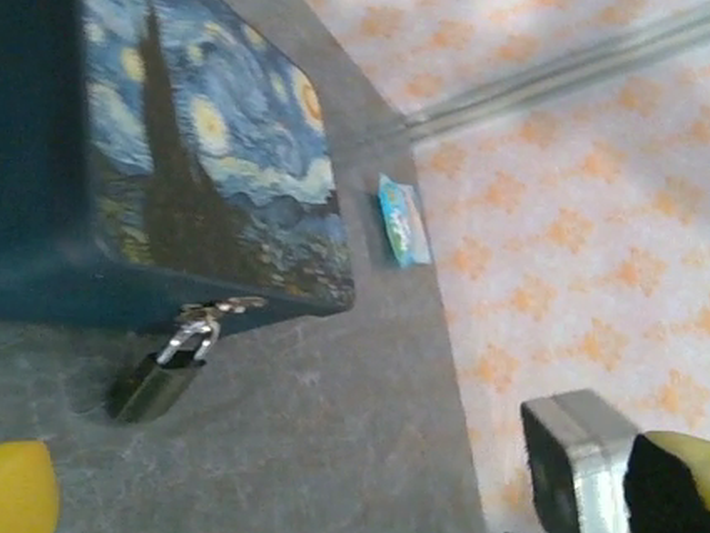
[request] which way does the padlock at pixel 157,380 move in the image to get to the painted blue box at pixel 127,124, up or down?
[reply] up
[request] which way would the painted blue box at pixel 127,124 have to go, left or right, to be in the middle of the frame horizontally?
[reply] right
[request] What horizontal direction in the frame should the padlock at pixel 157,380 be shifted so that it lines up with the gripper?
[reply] right
